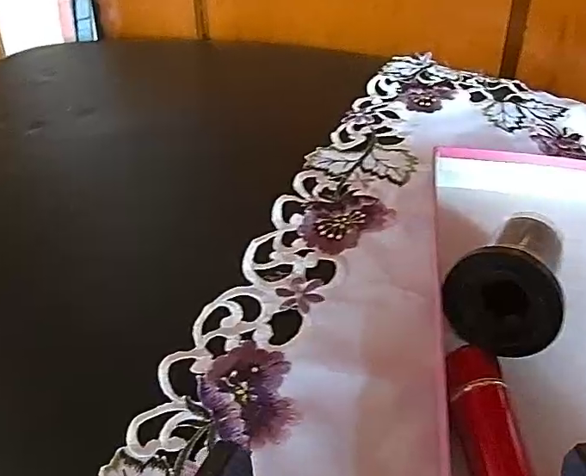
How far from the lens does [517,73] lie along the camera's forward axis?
517mm

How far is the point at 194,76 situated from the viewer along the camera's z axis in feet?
1.791

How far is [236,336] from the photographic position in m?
0.272

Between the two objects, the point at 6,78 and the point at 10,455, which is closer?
the point at 10,455

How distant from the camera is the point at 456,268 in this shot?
0.766 ft

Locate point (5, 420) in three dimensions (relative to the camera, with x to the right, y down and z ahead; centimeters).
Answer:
(-16.1, 8.9, 24.4)

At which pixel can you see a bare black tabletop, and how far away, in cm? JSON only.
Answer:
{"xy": [22, 240], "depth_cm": 36.1}

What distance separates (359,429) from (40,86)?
0.591 m

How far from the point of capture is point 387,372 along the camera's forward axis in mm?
244

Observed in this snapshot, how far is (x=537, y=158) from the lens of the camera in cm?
32.7

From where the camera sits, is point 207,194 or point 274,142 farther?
point 274,142

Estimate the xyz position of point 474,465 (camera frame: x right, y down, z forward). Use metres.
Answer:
(0.069, 0.088, 0.183)

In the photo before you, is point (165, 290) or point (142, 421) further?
point (165, 290)

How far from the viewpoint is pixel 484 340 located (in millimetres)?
239

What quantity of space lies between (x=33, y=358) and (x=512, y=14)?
1.695ft

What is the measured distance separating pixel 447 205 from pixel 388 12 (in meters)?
0.314

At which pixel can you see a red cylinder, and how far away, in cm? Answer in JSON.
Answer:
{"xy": [489, 440], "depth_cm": 18.5}

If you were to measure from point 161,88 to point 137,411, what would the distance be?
0.382m

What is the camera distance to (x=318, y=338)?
26.4 cm
